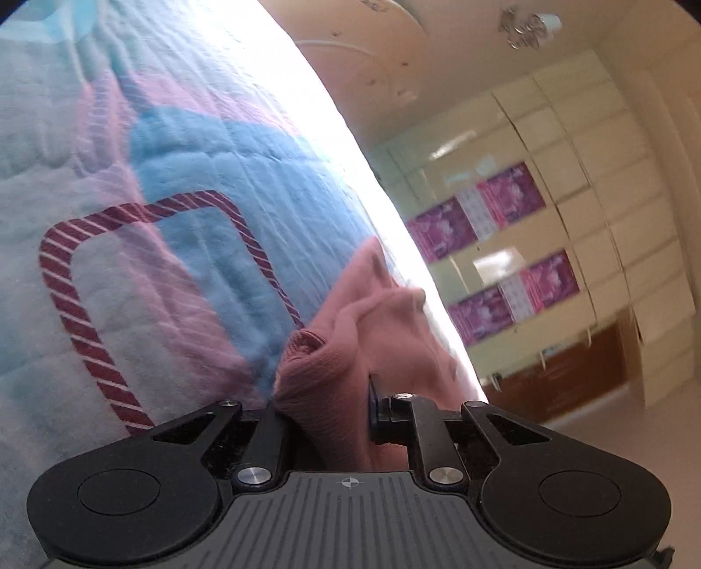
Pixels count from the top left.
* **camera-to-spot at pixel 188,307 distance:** 0.10 m.
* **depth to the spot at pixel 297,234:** 0.19 m.
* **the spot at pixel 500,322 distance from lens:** 2.51 m.
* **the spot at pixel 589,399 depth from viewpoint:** 2.89 m.
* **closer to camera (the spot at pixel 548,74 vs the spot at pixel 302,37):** The spot at pixel 302,37.
